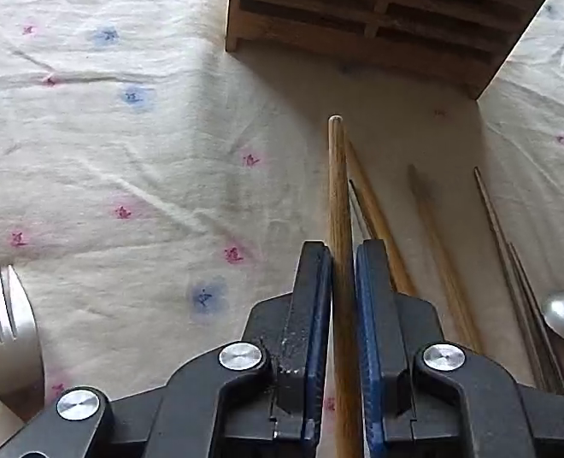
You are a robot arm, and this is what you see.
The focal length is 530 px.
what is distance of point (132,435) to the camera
0.070 m
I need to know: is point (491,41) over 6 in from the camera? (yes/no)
yes
